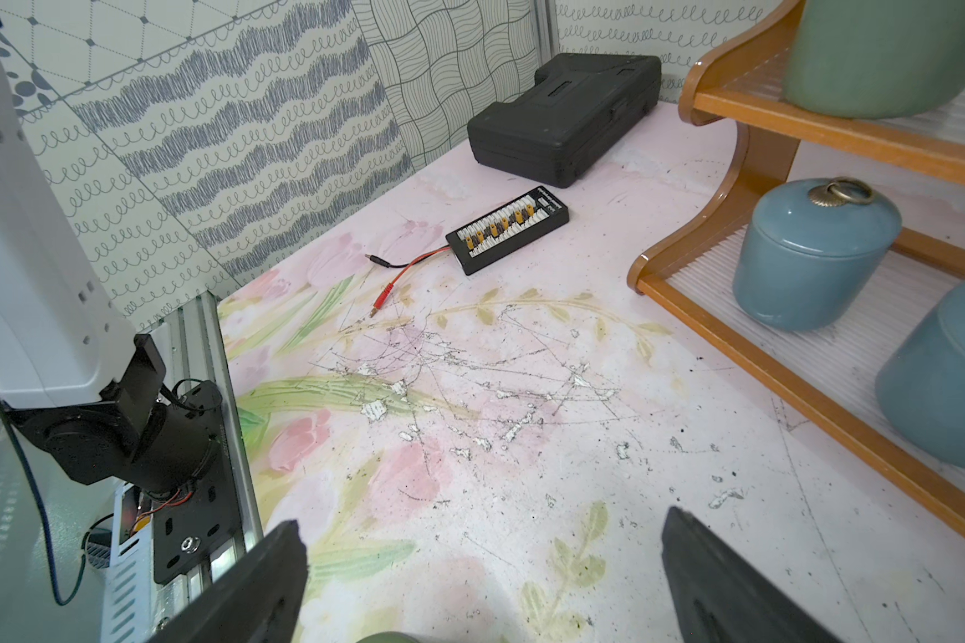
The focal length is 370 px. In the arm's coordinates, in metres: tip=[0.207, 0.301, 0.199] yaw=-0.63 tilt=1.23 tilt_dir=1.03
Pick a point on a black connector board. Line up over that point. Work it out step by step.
Black connector board: pixel (507, 230)
Going straight down, the gripper lands at: (553, 633)
Gap right in the picture ≈ -0.009 m
Gap up in the picture ≈ 0.356 m
Picture right, in the arm's axes = (cos(yaw), sin(yaw)) = (cos(-0.63), sin(-0.63)) = (0.808, -0.589)
Picture up, in the arm's axes = (-sin(yaw), cos(yaw)) = (0.589, 0.808)
Move = gap right × picture right + gap up × picture up = -0.009 × (0.808, -0.589) + 0.356 × (0.589, 0.808) = (0.202, 0.293) m
Target = tip + move = (0.207, 0.301) + (0.202, 0.293) = (0.409, 0.594) m
Distance to move = √(0.202² + 0.293²) = 0.356 m
Lined up before the move (within 0.02 m)? 0.356 ≥ 0.02, so no
